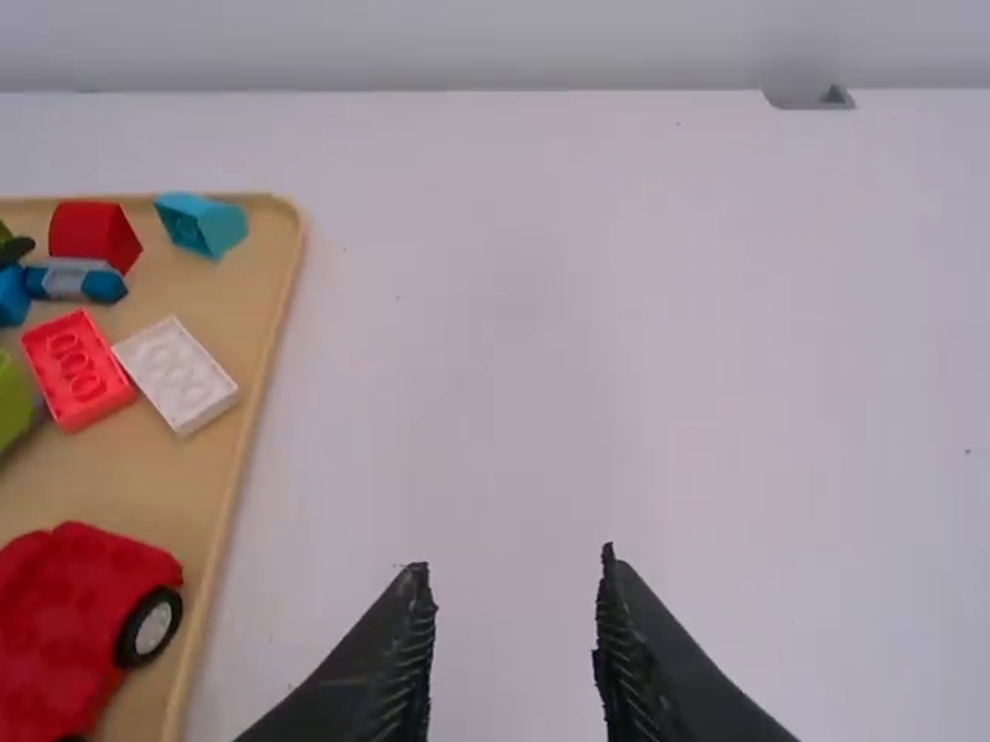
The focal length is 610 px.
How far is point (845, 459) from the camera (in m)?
0.27
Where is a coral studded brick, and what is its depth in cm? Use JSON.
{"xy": [78, 370], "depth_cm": 27.8}
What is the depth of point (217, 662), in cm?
21.6
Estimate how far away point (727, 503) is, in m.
0.26
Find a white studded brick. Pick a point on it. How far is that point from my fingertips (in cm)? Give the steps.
Where the fingertips would meet: at (511, 595), depth ≈ 9.5 cm
White studded brick: at (178, 376), depth ≈ 27.7 cm
Forward = object depth - fingertip depth = 27.7 - 9.5 = 18.2 cm
Right of the fingertips ≈ -15.3 cm
Down from the fingertips ≈ -3.5 cm
Total distance = √(forward² + right² + down²) = √(18.2² + (-15.3)² + (-3.5)²) = 24.0 cm
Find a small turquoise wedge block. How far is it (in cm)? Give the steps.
Position in the image: (203, 224)
Edges: (192, 252), (205, 196)
Apparent size = √((205 - 192)² + (252 - 196)²) = 57 px
True size ≈ 3.3 cm
Distance = focal length · true size / apparent size = 610 · 3.3 / 57 = 35.3 cm
